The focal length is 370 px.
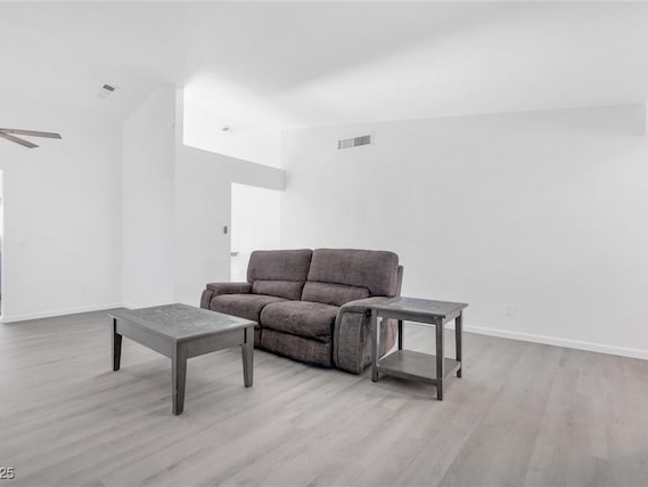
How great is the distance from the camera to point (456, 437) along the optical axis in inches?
82.0

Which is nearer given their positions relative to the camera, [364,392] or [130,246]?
[364,392]

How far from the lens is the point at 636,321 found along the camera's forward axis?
3.63 m

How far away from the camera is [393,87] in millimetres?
3954

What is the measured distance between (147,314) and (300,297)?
1577 mm

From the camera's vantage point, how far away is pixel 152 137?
4.97 meters

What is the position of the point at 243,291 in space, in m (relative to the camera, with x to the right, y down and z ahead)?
(-0.91, 0.54, 4.14)

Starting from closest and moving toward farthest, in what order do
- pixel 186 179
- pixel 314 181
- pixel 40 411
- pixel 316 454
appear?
1. pixel 316 454
2. pixel 40 411
3. pixel 186 179
4. pixel 314 181

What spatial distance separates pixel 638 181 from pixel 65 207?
6735 mm

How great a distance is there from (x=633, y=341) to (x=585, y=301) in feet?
1.68

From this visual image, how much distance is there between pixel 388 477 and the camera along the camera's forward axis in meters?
1.72

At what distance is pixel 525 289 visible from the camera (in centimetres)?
414

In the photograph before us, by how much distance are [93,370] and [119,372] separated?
0.23 meters

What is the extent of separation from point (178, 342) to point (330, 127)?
418cm

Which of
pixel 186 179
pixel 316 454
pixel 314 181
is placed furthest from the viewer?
pixel 314 181

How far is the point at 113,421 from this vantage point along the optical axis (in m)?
2.15

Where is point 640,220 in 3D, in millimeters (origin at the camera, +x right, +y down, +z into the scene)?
(3001, -217, 3594)

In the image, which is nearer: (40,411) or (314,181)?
(40,411)

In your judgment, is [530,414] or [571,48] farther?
[571,48]

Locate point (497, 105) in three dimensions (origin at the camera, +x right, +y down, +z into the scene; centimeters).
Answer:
(189, -151, 410)

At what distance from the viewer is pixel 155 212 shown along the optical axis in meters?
4.90

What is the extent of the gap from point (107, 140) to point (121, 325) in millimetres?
3805

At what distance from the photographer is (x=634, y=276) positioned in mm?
3632
